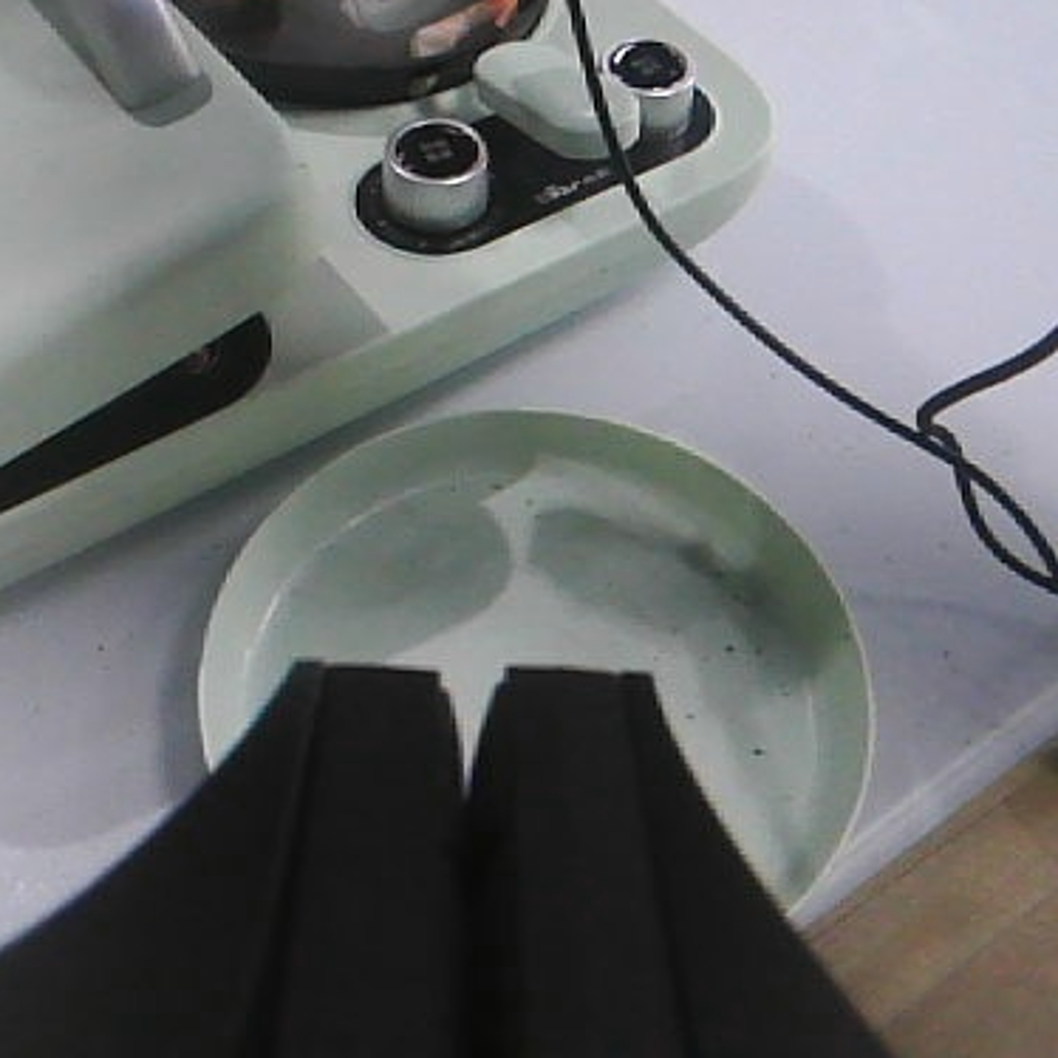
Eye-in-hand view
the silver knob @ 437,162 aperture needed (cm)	3.2
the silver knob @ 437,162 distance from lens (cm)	42.9
